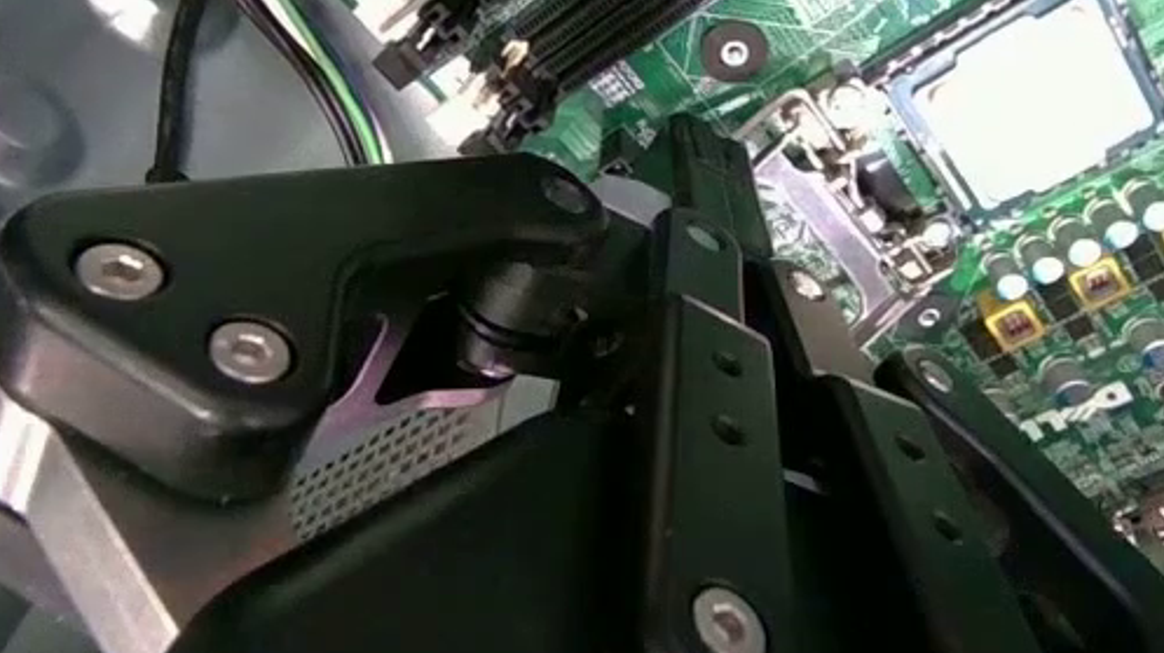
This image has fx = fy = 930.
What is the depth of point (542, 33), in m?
0.158
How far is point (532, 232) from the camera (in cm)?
10.4
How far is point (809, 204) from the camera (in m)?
0.172
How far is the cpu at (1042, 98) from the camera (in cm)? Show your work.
Real span ≈ 3.3 cm
Endpoints: (942, 149), (1122, 59)
Span in the image = √((1122 − 942)² + (149 − 59)²) = 201 px
Distance = focal length × real span / span in the image = 930 × 3.3 / 201 = 15.3 cm
